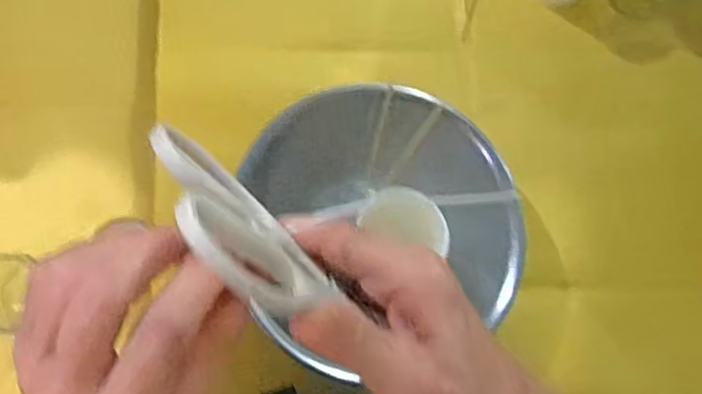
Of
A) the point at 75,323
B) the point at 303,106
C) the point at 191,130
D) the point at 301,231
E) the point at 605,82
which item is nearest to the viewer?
the point at 75,323

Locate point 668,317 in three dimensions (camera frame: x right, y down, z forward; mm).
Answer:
(307, 115, 718)

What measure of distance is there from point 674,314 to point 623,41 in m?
0.273

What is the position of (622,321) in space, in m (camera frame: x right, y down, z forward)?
(0.267, 0.122, 0.727)

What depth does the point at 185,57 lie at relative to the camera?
0.609 metres

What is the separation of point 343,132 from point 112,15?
0.969 ft

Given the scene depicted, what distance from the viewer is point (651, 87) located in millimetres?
674

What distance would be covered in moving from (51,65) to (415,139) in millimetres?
385

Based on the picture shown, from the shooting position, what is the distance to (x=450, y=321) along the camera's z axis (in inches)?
10.41

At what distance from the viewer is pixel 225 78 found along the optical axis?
62.5 cm

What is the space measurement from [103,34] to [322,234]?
1.631 ft

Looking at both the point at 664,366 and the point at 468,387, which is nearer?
the point at 468,387

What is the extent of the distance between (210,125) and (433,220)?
0.232 metres

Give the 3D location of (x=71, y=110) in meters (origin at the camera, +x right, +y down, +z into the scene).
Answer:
(-0.293, -0.090, 0.646)

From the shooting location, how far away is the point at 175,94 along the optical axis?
1.999 ft

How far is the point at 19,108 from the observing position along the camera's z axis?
639mm

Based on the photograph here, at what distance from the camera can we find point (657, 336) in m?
0.723

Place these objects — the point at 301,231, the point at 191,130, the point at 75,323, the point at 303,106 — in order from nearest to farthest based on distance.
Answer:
the point at 75,323
the point at 301,231
the point at 303,106
the point at 191,130

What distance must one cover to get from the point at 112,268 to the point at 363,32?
481mm

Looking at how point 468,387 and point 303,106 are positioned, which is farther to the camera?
point 303,106

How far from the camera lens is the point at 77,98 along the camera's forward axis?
0.647 m

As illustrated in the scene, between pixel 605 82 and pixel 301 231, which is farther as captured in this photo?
pixel 605 82

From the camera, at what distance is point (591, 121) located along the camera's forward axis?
69.7cm
